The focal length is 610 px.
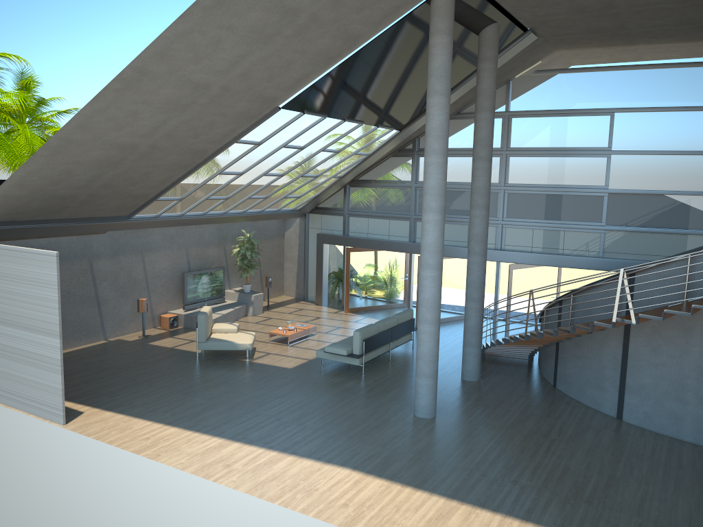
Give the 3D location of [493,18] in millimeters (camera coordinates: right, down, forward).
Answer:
(2600, -4479, 11110)

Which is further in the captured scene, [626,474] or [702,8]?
[702,8]

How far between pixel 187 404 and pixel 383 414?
3428 mm

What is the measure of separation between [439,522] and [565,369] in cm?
554

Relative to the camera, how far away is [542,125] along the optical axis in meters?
14.9

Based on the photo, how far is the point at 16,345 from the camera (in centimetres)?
1004

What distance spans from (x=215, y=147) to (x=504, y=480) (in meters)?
7.82

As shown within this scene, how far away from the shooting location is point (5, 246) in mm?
9889

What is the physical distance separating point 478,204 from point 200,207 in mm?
6832

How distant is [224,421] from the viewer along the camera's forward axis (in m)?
9.93

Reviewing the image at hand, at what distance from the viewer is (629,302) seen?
883 cm

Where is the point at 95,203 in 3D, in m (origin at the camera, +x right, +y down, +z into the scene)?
(-5.04, -1.18, 11.99)

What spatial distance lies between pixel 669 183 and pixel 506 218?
3738 mm

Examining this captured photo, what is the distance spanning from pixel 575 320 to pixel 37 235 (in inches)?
412

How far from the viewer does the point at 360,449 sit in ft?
29.7

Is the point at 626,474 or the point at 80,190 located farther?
the point at 80,190

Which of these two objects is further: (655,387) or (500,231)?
(500,231)

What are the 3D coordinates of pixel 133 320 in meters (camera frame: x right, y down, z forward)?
(-5.48, 1.44, 15.31)

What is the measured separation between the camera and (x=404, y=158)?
1707 centimetres

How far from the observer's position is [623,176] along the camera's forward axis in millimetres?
14241

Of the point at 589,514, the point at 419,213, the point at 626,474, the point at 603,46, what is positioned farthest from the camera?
the point at 419,213

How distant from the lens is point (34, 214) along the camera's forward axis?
37.1ft

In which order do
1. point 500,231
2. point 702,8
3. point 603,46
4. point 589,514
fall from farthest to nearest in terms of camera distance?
point 500,231 → point 603,46 → point 702,8 → point 589,514
